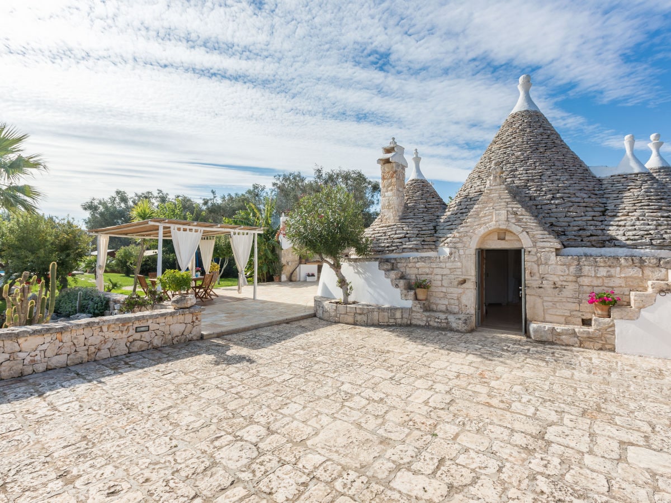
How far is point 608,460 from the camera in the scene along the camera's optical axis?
3072mm

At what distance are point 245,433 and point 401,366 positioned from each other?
9.92 ft

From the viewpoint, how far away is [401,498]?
8.55 ft

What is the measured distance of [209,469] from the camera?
9.61ft

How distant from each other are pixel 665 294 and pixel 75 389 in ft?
34.4

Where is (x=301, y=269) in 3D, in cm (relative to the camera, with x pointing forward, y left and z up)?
(2195, 233, -123)

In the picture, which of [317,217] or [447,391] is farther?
[317,217]

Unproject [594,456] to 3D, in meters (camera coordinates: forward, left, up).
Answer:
(3.13, -2.51, -1.98)

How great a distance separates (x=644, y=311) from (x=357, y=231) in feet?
21.6

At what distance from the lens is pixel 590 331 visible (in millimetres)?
6906

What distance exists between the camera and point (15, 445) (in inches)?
130

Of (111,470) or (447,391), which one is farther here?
(447,391)

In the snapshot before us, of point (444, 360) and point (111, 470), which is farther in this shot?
point (444, 360)

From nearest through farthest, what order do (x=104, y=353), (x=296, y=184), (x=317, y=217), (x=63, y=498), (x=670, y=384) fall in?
1. (x=63, y=498)
2. (x=670, y=384)
3. (x=104, y=353)
4. (x=317, y=217)
5. (x=296, y=184)

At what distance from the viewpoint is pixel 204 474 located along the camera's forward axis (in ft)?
9.40

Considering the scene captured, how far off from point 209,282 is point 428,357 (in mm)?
8612

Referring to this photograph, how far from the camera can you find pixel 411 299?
9172mm

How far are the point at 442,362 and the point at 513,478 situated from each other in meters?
3.09

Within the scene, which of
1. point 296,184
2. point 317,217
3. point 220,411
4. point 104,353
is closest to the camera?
point 220,411

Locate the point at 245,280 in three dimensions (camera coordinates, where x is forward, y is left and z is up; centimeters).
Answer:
(1405, 390, -128)

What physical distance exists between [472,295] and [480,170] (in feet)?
14.8

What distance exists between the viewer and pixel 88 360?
585cm

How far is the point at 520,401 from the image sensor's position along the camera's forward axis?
14.3 feet
